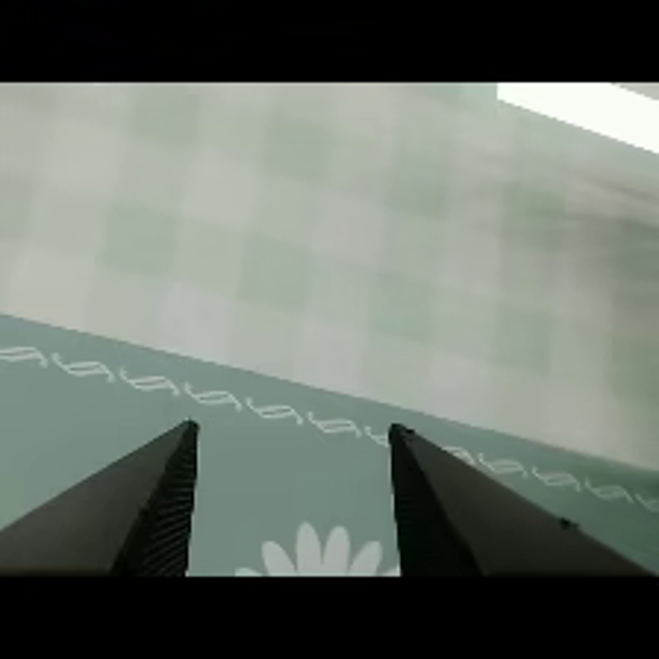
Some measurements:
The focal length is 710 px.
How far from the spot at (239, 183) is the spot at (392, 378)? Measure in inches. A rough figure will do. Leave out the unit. 6
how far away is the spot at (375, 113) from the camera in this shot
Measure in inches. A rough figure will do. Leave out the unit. 17
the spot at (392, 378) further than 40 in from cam no
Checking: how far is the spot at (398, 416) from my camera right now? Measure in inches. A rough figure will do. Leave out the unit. 16
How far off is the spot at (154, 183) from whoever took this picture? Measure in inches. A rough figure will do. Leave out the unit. 16
